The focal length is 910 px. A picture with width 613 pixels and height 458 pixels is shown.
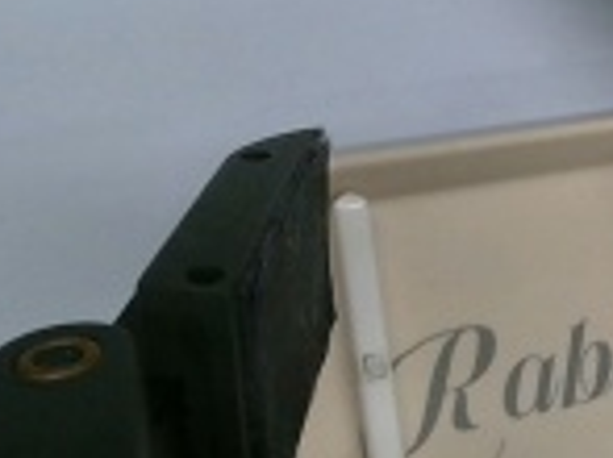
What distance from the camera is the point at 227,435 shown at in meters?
0.08

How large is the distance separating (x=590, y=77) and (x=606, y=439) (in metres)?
0.08

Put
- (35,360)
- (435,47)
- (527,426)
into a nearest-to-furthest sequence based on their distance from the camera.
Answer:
(35,360)
(527,426)
(435,47)

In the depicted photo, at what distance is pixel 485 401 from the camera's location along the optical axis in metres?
0.18

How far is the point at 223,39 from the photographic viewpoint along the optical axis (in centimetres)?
19.8

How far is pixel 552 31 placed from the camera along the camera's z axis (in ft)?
0.67

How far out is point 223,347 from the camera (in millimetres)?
76

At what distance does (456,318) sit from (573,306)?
26 millimetres

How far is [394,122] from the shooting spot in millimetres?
197

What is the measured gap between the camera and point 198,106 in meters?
0.20

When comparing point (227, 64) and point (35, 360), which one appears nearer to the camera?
point (35, 360)

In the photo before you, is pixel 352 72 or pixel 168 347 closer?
pixel 168 347

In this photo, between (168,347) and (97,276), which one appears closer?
(168,347)

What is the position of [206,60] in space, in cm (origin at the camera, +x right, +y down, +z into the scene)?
(-2.0, -3.6, 19.7)

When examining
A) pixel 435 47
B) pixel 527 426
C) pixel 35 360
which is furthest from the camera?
pixel 435 47

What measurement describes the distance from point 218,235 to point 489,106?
0.13m

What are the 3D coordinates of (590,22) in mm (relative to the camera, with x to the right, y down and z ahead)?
(67, -49, 206)

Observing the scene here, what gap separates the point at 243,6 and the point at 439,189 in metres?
0.06

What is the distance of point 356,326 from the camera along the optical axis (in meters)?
0.18

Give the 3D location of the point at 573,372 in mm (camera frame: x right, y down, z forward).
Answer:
(55, 30, 182)

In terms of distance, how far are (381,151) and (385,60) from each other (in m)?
0.03

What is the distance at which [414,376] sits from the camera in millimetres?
180
